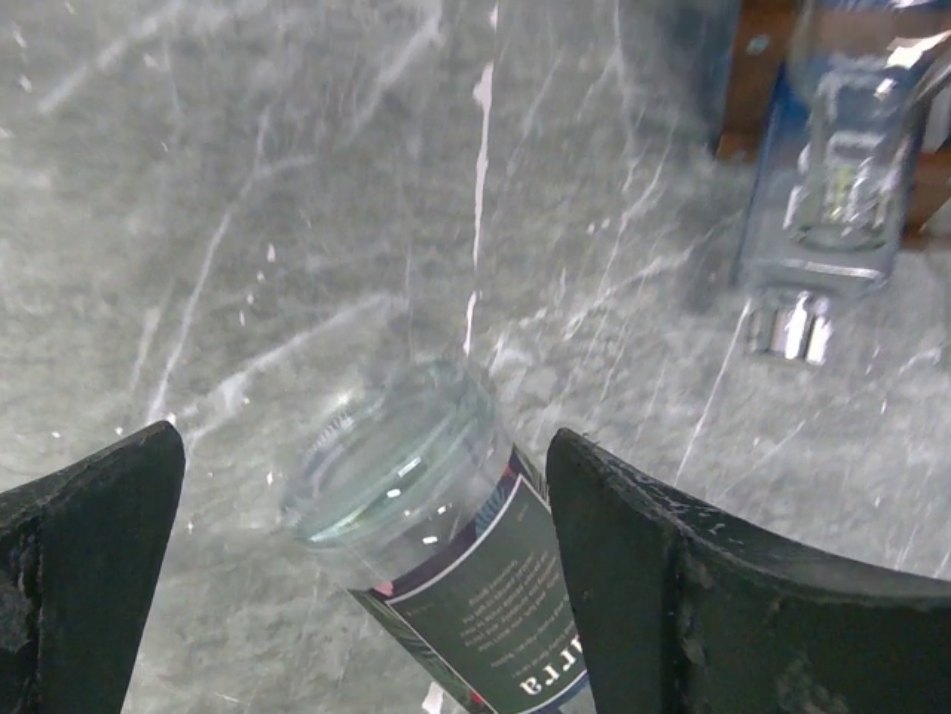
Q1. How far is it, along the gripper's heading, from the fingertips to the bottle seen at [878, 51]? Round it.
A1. 14 cm

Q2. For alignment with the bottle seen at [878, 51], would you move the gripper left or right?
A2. right

